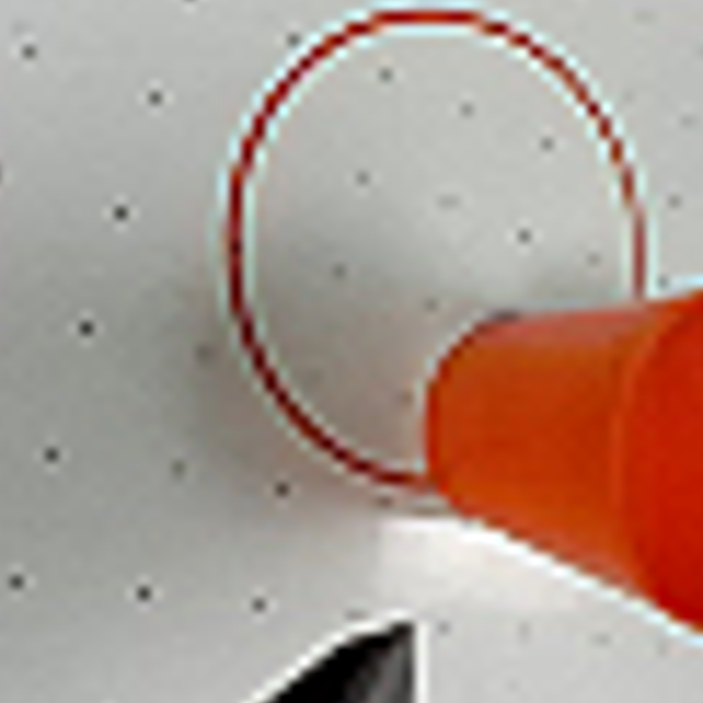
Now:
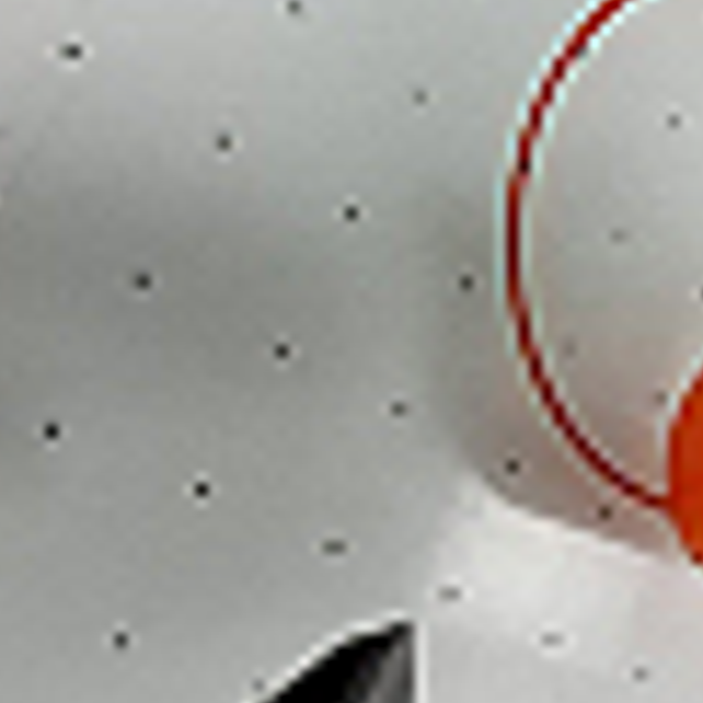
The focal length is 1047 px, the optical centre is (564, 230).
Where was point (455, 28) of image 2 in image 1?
[142, 149]
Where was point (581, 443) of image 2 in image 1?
[343, 454]
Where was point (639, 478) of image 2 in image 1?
[402, 468]
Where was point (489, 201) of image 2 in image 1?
[211, 282]
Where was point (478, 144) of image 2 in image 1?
[188, 238]
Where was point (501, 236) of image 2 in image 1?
[228, 306]
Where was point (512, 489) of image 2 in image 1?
[287, 508]
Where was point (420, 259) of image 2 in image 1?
[161, 345]
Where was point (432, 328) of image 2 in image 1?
[186, 398]
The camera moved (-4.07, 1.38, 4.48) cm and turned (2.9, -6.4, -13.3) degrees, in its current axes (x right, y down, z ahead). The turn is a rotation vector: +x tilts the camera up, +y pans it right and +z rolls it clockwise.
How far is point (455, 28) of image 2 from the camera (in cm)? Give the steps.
Same point in image 1: (142, 149)
Lens distortion: small
With the camera's turn undone = (142, 149) rotated by (-2.9, 6.4, 13.3) degrees = (296, 126)
Parallax in x = 296 - 455 = -159 px
Pixels from centre = 296 - 564 = -268 px
Depth = (focal length · move right - pixels from centre · move ahead) / parallax = (1047 · (-4.07) - (-268) · 4.48) / (-159) = (-4261.29 - (-1200.64)) / (-159) = -3060.65 / (-159) = 19.2 cm
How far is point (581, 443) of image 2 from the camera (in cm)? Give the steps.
Same point in image 1: (343, 454)
Lens distortion: small
With the camera's turn undone = (343, 454) rotated by (-2.9, 6.4, 13.3) degrees = (409, 461)
Parallax in x = 409 - 581 = -172 px
Pixels from centre = 409 - 564 = -155 px
Depth = (focal length · move right - pixels from centre · move ahead) / parallax = (1047 · (-4.07) - (-155) · 4.48) / (-172) = (-4261.29 - (-694.4)) / (-172) = -3566.89 / (-172) = 20.7 cm
